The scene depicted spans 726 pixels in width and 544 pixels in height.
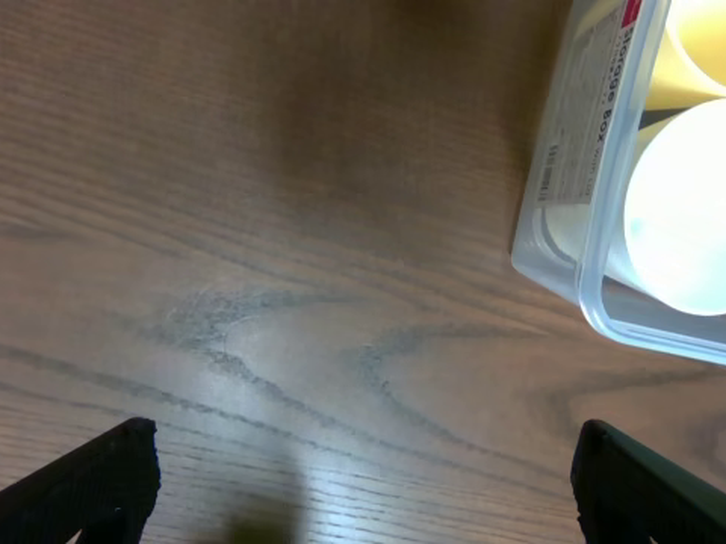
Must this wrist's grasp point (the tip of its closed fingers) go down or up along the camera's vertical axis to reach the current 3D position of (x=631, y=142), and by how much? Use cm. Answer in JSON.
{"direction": "up", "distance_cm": 7.5}

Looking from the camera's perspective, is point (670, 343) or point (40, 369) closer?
point (670, 343)

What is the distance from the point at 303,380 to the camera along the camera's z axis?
26.2 centimetres

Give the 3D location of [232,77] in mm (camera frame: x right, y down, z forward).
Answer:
(-63, -94, 238)

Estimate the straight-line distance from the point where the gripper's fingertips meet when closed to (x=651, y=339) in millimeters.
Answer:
126

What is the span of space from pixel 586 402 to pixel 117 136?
287mm

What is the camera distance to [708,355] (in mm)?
173

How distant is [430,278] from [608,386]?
0.124m

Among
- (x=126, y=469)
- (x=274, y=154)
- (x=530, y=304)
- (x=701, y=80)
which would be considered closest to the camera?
(x=126, y=469)

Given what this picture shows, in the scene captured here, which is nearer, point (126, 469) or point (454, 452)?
point (126, 469)

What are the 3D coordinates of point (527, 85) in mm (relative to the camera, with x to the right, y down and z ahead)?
(84, -96, 253)

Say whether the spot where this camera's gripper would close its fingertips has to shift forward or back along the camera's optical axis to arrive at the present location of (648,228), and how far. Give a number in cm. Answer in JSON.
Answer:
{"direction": "forward", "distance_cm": 8.6}

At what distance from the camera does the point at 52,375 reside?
0.248 m

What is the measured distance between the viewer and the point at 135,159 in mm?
238

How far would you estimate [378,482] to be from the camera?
10.79 inches

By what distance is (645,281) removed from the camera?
176mm

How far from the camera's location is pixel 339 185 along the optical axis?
0.820 feet

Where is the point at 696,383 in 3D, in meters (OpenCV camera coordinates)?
(0.196, 0.065, 0.287)

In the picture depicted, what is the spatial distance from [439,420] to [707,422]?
164 millimetres

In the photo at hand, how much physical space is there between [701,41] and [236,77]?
0.682 ft

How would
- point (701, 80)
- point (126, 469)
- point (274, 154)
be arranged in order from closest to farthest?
point (126, 469) < point (701, 80) < point (274, 154)

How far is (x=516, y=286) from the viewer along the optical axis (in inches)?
10.51

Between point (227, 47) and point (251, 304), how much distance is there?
126mm

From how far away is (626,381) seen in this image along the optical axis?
0.282m

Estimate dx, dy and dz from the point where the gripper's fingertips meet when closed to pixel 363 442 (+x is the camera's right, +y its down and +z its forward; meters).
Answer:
(0.002, 0.059, 0.175)

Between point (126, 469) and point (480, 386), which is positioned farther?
point (480, 386)

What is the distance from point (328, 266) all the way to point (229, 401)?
8.9cm
